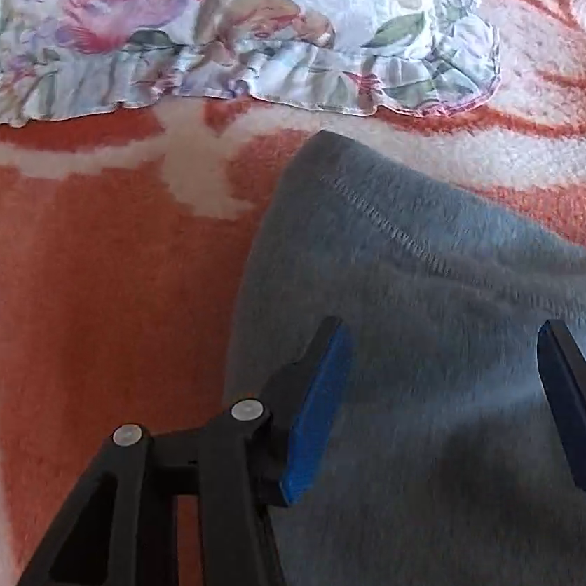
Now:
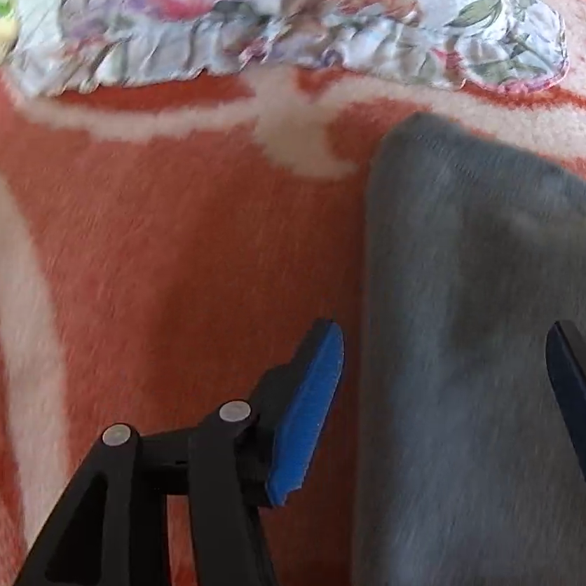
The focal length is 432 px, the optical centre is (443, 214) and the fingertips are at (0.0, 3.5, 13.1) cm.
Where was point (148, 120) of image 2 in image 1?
[67, 156]
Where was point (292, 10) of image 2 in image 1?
[205, 38]
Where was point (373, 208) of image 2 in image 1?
[268, 248]
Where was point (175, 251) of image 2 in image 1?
[86, 291]
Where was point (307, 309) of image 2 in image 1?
[202, 352]
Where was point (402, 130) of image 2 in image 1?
[302, 163]
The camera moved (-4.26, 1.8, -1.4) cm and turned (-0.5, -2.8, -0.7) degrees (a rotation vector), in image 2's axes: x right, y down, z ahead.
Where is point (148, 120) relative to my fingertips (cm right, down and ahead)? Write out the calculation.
Match in image 1: (67, 156)
Lens distortion: too large to triangulate
Depth by eye ≈ 21.8 cm
Right of the camera ≈ -18.3 cm
Down from the camera ≈ -5.9 cm
Offset = (right, down, depth) - fingertips = (-18.3, -5.9, 21.8) - (0.0, 3.5, 13.1) = (-18.3, -9.4, 8.7) cm
If I closed now, would that point be between the fingertips? no
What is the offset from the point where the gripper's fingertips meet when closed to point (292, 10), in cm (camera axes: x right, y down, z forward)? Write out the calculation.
Match in image 1: (205, 38)
Lens distortion: too large to triangulate
Depth by eye ≈ 26.0 cm
Right of the camera ≈ -10.3 cm
Down from the camera ≈ -14.0 cm
Offset = (right, down, depth) - fingertips = (-10.3, -14.0, 26.0) - (0.0, 3.5, 13.1) = (-10.3, -17.5, 12.9) cm
If I closed now, would that point be between the fingertips? no
